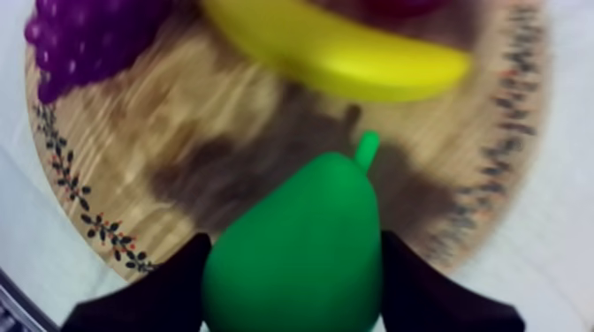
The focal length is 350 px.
What's the z-distance of the board near (222, 132) from the camera (inches)?
6.7 in
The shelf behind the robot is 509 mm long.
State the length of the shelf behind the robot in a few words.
509 mm
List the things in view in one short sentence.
A green toy pear, a yellow toy banana, purple toy grapes, part of a red object, a round wooden board and black gripper fingers are in view.
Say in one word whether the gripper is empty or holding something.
Holding
How far away does the banana near (336, 53) sit from the point where this was shot (inches)?
4.8 in
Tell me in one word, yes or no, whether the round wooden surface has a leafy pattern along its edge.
Yes
